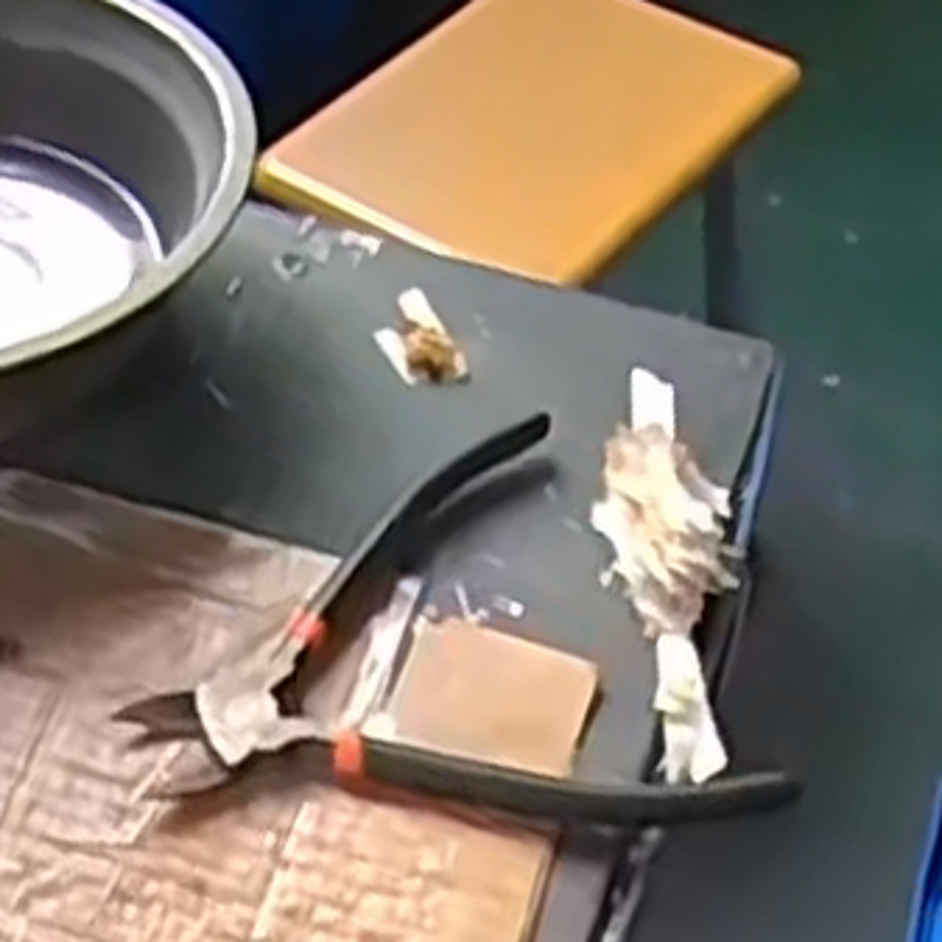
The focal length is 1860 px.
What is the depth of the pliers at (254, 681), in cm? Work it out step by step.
Edges: (116, 721), (552, 423)
True size across the view ~ 12.8 cm
Size in the image = sqrt((552 - 116)**2 + (721 - 423)**2) = 528 px
Distance = focal length * true size / size in the image = 1860 * 12.8 / 528 = 45.1 cm
